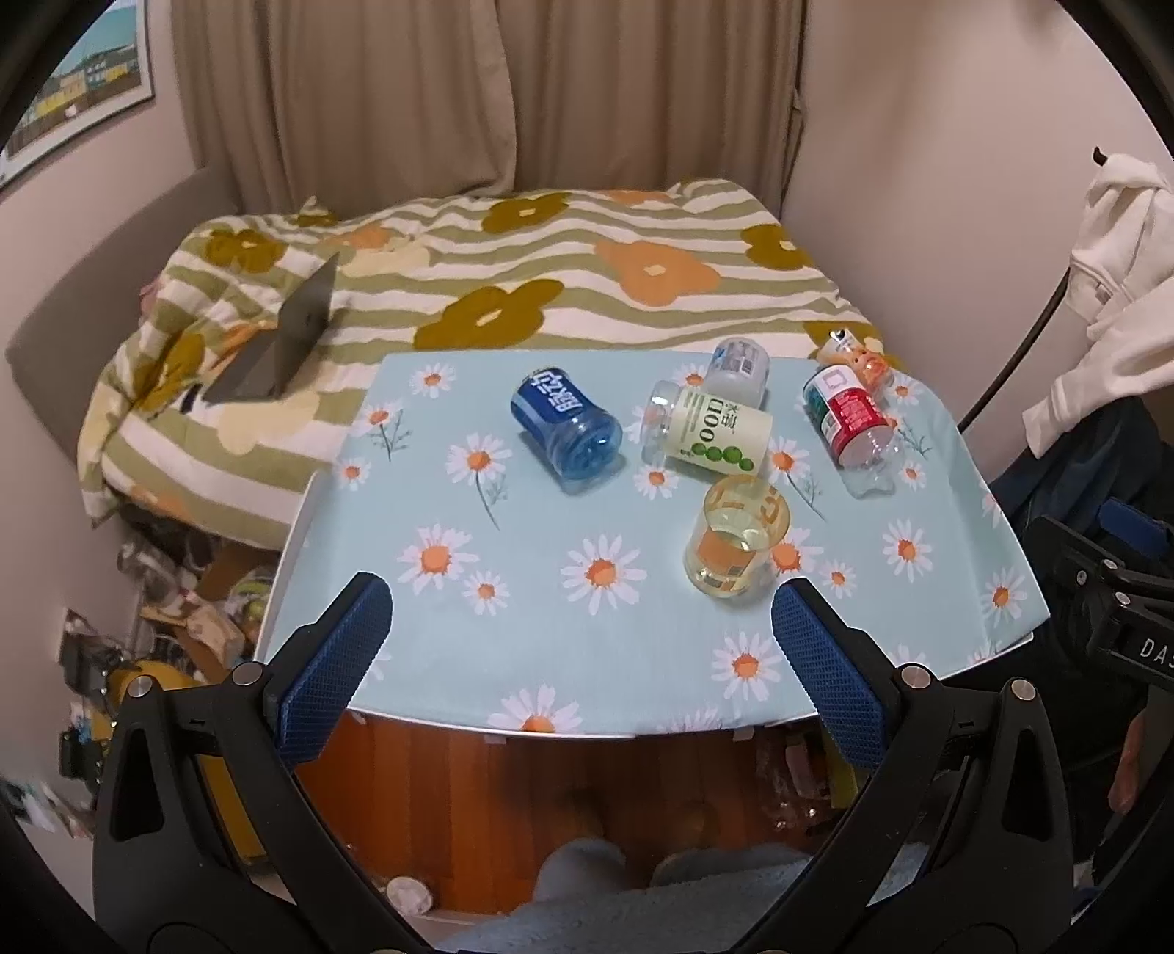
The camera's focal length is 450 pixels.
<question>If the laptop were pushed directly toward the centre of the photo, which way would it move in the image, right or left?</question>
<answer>right</answer>
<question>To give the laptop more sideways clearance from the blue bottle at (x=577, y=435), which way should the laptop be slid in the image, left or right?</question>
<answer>left</answer>
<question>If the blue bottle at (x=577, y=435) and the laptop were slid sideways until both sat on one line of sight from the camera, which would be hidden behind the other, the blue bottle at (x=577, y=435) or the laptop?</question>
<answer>the laptop</answer>
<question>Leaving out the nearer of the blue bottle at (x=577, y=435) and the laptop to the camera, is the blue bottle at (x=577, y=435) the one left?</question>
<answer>no</answer>
